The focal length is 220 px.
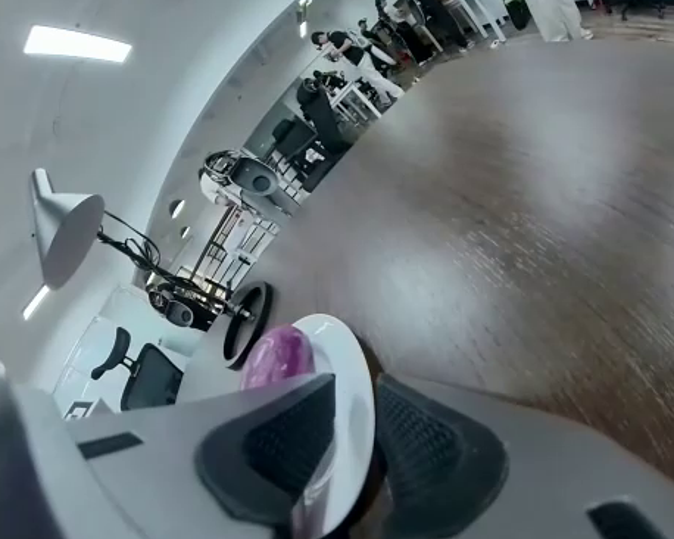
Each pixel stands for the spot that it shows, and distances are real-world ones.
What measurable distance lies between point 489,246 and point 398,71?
16.416 ft

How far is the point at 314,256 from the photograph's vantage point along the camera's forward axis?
271 mm

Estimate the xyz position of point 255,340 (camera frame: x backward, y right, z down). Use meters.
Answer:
(-0.275, -0.106, 0.092)

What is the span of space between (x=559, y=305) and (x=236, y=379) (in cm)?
34.6

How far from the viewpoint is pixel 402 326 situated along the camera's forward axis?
0.12 meters

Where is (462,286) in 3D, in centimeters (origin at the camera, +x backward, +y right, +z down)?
(-10.4, 6.4, 0.9)

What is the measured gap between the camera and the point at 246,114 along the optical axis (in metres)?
3.41

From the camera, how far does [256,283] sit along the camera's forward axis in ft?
1.18

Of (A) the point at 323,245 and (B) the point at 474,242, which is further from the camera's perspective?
(A) the point at 323,245

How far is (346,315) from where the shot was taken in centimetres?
16.6

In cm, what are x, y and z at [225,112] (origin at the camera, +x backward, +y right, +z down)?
(-325.1, -197.5, -271.2)

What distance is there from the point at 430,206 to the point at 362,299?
0.280 ft

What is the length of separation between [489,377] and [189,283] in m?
0.46

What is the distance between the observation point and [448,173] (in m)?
0.15

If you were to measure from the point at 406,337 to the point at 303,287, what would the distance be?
155mm

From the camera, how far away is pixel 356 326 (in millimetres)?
152

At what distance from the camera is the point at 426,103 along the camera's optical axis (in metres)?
0.26

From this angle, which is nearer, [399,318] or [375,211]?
[399,318]

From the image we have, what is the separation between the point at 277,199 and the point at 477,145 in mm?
2256

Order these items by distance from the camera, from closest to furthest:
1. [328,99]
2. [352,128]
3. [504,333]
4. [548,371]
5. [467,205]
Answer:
[548,371], [504,333], [467,205], [328,99], [352,128]

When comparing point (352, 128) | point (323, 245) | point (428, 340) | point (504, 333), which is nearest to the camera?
point (504, 333)

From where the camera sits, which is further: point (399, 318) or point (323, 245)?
point (323, 245)

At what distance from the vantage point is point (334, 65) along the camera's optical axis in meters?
2.96
